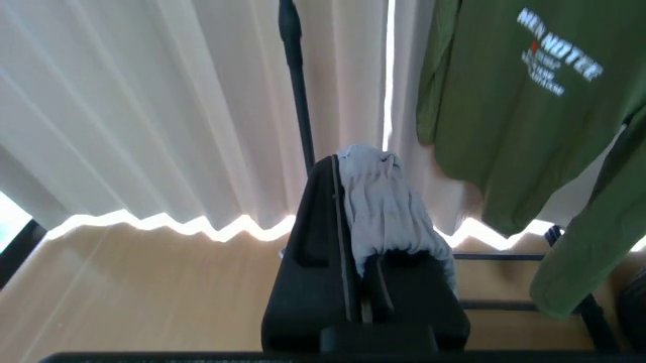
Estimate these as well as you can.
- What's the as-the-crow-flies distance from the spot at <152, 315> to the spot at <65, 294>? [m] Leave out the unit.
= 0.378
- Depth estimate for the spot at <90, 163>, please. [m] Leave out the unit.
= 1.080
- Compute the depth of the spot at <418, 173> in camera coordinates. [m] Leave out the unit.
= 0.953
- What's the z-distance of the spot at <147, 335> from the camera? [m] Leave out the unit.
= 1.051
